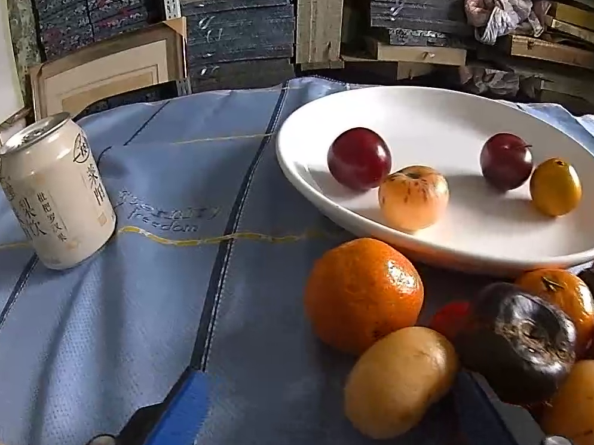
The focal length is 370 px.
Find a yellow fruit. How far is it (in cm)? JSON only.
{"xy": [398, 381], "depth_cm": 10.6}
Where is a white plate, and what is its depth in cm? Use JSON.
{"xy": [439, 122], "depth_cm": 31.8}
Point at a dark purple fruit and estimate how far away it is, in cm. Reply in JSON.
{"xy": [521, 349], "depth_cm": 10.4}
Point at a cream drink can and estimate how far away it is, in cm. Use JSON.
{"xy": [55, 190], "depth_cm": 16.0}
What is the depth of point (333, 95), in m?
0.294
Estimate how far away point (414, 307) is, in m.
0.132
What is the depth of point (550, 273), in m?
0.140
